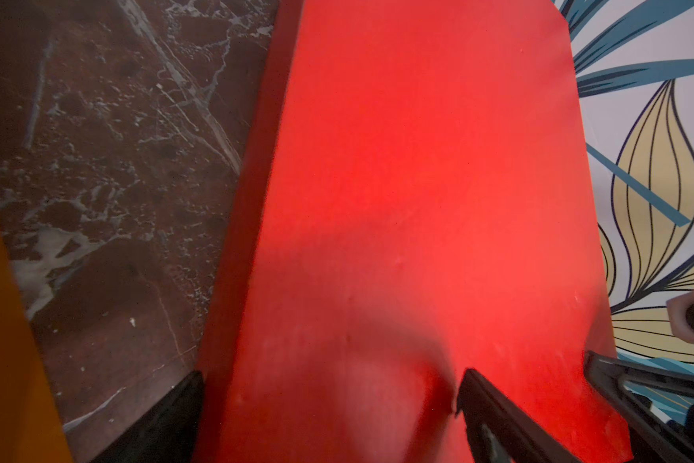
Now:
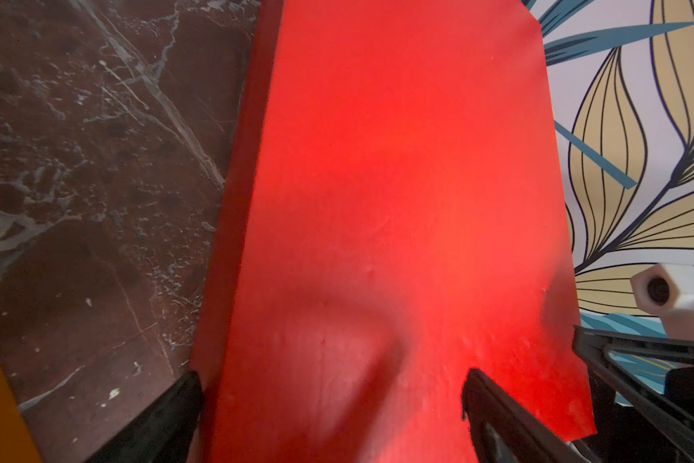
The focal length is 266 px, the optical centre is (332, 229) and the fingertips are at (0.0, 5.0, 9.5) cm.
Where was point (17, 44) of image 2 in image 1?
[84, 68]
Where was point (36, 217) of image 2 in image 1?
[90, 235]
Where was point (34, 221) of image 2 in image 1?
[88, 239]
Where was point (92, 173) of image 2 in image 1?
[143, 193]
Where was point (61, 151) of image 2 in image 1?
[116, 170]
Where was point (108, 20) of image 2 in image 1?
[166, 46]
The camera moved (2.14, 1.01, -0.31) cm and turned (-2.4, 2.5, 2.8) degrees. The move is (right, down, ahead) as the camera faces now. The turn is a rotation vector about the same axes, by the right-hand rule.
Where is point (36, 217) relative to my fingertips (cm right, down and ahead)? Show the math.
In image 1: (90, 235)
Lens distortion: small
With the camera's turn undone = (90, 235) rotated by (2.4, -2.5, -2.8) degrees = (69, 236)
Parallax in x = 69 - 36 = 33 px
Pixels from centre = 69 - 332 = -263 px
Depth = (focal length · move right - pixels from centre · move ahead) / parallax = (266 · 2.14 - (-263) · (-0.31)) / 33 = (569.24 - 81.53) / 33 = 487.71 / 33 = 14.8 cm
Right of the camera = (x - centre x) · depth / focal length = (36 - 332) · 14.8 / 266 = -16.5 cm
Down from the camera = (y - centre y) · depth / focal length = (217 - 229) · 14.8 / 266 = -0.7 cm
From the fingertips = (right, down, depth) - fingertips = (-16.5, -0.7, 14.8) - (0.0, 5.0, 9.5) = (-16.5, -5.7, 5.3) cm
Would closing now pinch that exact spot? no
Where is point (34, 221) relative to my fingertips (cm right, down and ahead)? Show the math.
In image 1: (88, 239)
Lens distortion: small
With the camera's turn undone = (88, 239) rotated by (2.4, -2.5, -2.8) degrees = (67, 241)
Parallax in x = 67 - 34 = 33 px
Pixels from centre = 67 - 332 = -265 px
Depth = (focal length · move right - pixels from centre · move ahead) / parallax = (266 · 2.14 - (-265) · (-0.31)) / 33 = (569.24 - 82.15) / 33 = 487.09 / 33 = 14.8 cm
Right of the camera = (x - centre x) · depth / focal length = (34 - 332) · 14.8 / 266 = -16.6 cm
Down from the camera = (y - centre y) · depth / focal length = (221 - 229) · 14.8 / 266 = -0.4 cm
From the fingertips = (right, down, depth) - fingertips = (-16.6, -0.4, 14.8) - (0.0, 5.0, 9.5) = (-16.6, -5.4, 5.3) cm
Would closing now pinch that exact spot? no
